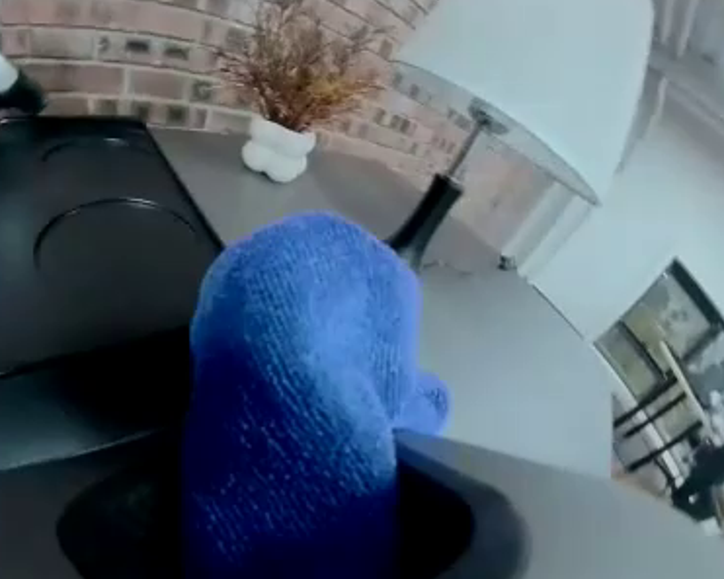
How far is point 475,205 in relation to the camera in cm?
180.4

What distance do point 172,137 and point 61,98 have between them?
0.25 metres

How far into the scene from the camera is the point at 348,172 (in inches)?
24.17

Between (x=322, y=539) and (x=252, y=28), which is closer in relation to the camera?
(x=322, y=539)

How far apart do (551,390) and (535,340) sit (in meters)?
0.10

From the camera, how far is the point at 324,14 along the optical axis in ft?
1.68

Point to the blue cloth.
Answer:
(303, 355)

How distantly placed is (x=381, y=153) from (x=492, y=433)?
927mm

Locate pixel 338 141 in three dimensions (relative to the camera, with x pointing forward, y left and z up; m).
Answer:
(0.815, 0.054, 0.436)

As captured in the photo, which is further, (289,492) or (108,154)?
(108,154)

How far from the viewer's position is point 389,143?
96.0 centimetres

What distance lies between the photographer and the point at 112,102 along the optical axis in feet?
1.18

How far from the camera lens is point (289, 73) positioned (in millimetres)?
304

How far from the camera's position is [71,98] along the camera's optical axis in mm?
299

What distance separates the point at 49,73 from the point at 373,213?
63.0 centimetres

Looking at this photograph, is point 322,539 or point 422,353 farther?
point 422,353

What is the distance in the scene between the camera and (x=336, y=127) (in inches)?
30.44

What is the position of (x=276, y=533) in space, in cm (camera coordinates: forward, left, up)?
(6.4, 1.9, -6.6)
